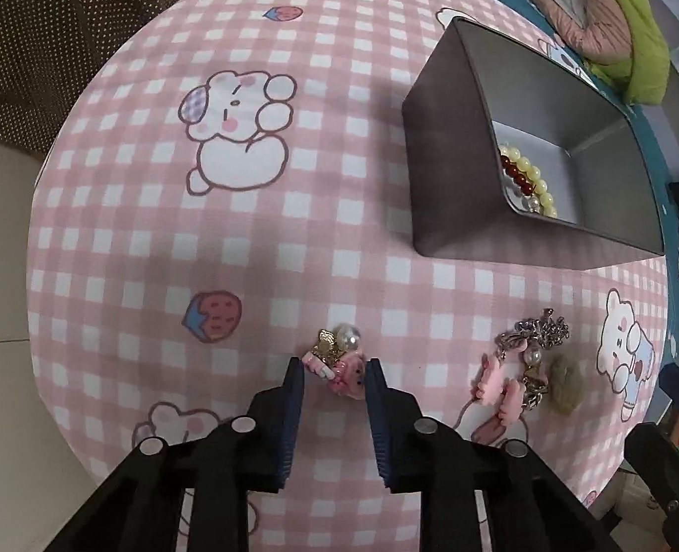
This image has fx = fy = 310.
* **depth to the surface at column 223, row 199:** 12.9 centimetres
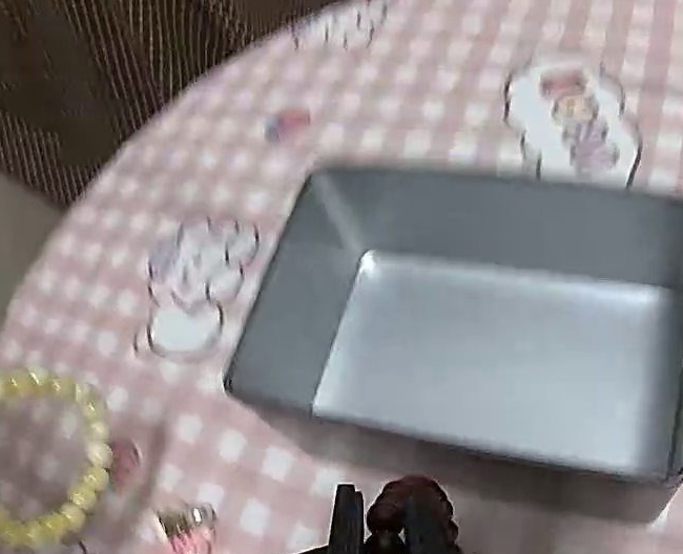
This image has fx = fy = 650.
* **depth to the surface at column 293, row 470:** 25.2 centimetres
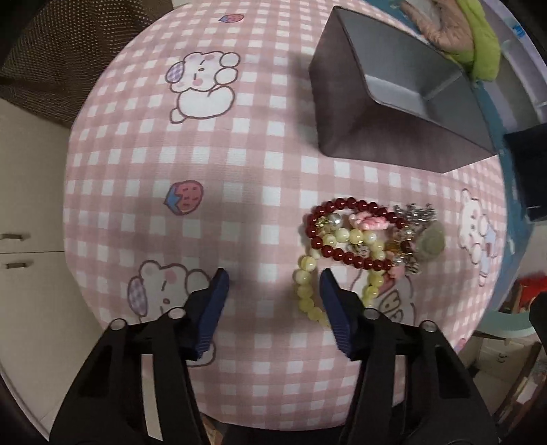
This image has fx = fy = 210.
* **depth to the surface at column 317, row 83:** 12.8 centimetres
